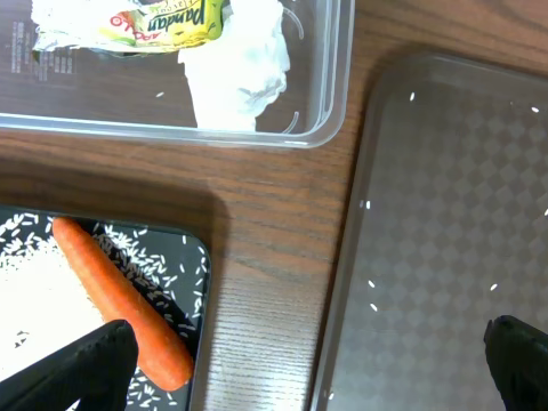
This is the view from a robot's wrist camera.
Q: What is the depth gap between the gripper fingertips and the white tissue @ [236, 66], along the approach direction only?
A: 19.1 centimeters from the fingertips.
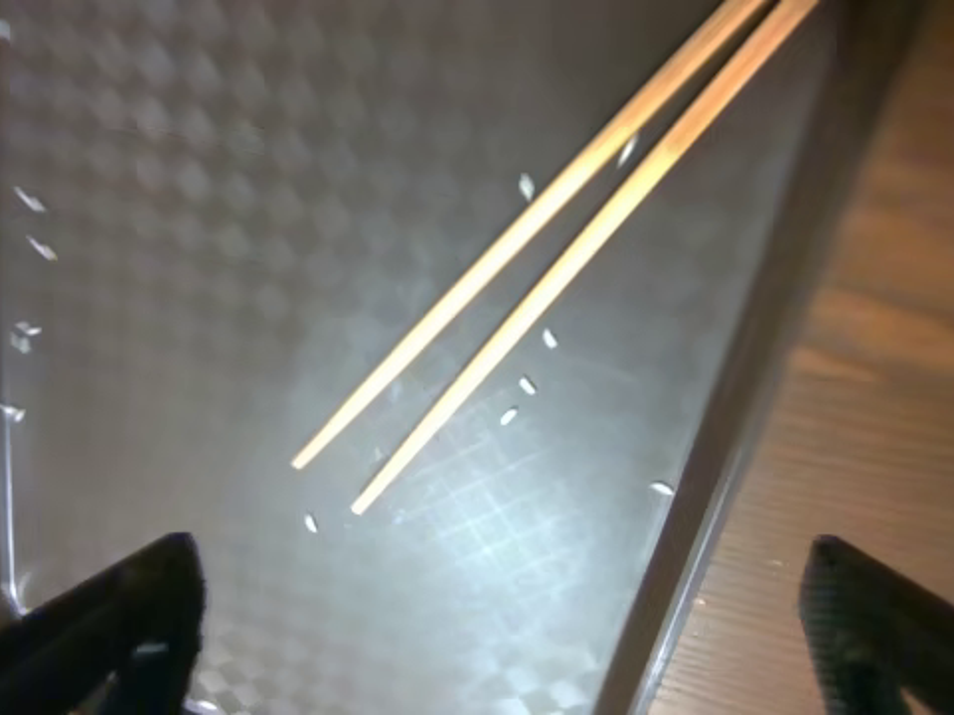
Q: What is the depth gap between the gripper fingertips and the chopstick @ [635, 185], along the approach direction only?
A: 12.6 centimeters from the fingertips.
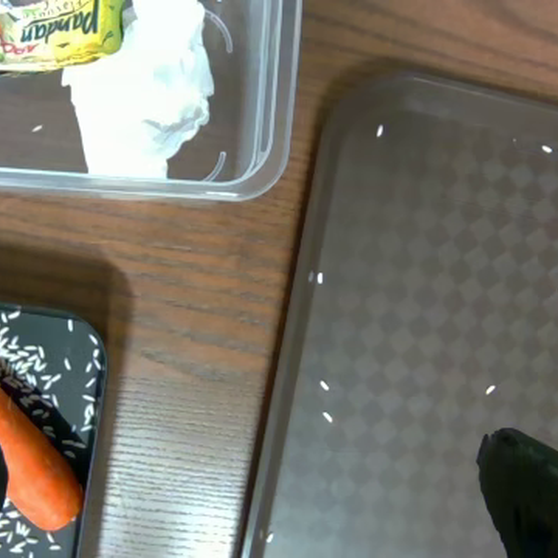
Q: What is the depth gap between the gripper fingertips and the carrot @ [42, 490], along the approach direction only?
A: 10.4 centimeters from the fingertips.
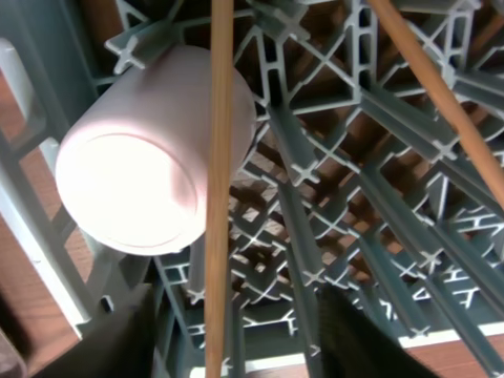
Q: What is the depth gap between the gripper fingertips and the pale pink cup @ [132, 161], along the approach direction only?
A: 2.8 centimeters from the fingertips.
